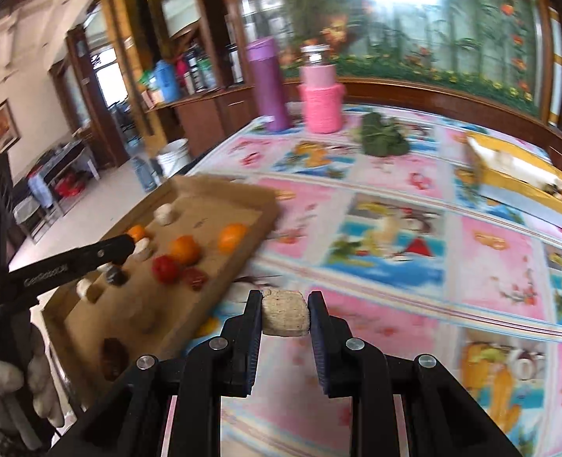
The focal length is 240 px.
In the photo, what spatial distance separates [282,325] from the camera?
10.7 centimetres

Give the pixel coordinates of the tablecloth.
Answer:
(494, 278)

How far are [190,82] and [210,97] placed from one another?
0.411 m

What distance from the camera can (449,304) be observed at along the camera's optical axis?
0.558 ft

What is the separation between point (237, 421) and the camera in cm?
13.3

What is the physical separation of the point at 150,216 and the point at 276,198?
0.209m

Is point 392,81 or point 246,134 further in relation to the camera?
point 392,81

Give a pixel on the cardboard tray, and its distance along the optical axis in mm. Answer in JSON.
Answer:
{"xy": [216, 188], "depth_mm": 322}

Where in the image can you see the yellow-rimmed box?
(522, 184)

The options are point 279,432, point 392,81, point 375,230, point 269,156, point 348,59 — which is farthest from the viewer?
point 348,59

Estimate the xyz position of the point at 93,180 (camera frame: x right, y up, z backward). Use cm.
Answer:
(-294.6, 77.5, -290.0)

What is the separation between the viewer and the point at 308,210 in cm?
29.4

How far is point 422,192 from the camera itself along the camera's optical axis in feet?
0.932

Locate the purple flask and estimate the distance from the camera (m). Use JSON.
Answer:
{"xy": [269, 86], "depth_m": 0.446}

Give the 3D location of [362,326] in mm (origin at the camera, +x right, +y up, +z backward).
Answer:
(67, -79, -177)

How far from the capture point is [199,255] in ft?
0.823

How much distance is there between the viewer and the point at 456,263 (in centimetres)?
19.8

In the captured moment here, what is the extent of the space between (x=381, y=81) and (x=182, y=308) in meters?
1.291

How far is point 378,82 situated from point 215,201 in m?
1.122

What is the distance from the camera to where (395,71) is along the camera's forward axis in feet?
3.167

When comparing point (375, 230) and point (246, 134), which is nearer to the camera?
point (375, 230)

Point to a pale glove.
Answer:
(20, 380)
